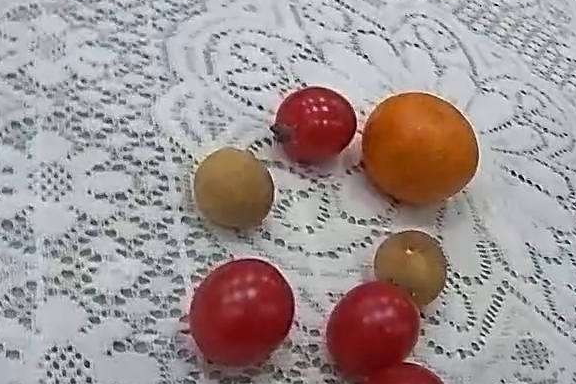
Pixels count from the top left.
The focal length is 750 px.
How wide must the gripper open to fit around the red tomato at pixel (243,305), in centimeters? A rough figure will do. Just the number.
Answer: 3
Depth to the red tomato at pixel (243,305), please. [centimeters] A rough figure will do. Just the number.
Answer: 21
